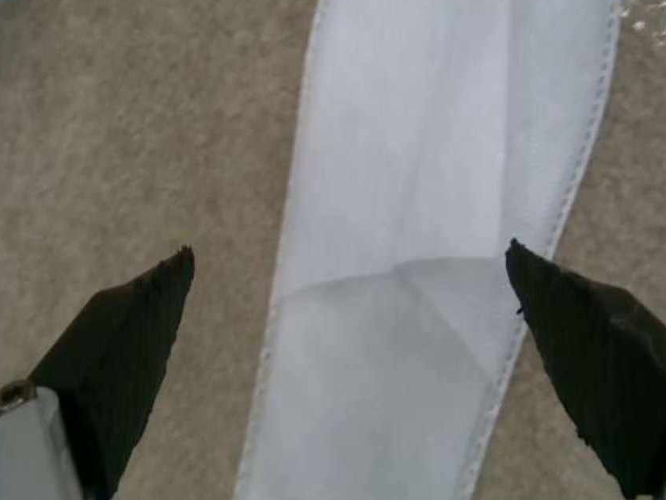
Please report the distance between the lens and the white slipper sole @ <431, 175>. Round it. It's roughly 15 cm from the lens.
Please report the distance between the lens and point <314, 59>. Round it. It's roughly 16 cm from the lens.
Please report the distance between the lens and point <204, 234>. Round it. It's roughly 17 cm from the lens.
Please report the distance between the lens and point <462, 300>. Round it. It's roughly 15 cm from the lens.
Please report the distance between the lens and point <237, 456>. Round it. It's roughly 16 cm from the lens.
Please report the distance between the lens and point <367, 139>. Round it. It's roughly 16 cm from the lens.
